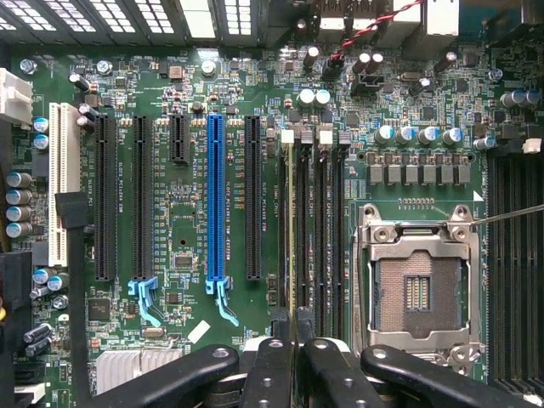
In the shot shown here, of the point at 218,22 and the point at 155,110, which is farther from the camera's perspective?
the point at 155,110

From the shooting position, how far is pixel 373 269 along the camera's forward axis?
193 mm

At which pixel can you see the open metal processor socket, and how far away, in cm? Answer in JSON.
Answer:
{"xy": [416, 289], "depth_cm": 19.4}

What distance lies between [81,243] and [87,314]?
42mm

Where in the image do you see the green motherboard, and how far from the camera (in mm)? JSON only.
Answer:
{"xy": [178, 221], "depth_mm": 190}

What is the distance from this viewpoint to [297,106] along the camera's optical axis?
0.19 m

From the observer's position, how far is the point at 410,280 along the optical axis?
7.62 inches

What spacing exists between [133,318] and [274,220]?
0.10 meters

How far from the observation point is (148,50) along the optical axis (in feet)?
0.62

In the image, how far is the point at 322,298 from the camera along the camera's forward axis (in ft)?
0.62

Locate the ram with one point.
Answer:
(291, 212)

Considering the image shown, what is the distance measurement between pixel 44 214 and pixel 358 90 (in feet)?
0.63

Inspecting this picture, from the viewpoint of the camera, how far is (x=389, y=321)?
0.19m

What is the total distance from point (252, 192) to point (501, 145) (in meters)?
0.15

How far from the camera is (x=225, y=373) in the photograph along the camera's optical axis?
3.60 inches

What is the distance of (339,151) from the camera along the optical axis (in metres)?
0.18

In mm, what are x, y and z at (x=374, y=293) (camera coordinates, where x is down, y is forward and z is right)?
(49, 192, 59)

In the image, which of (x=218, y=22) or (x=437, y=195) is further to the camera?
(x=437, y=195)

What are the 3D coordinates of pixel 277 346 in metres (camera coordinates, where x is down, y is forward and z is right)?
(0.044, 0.107, 0.002)
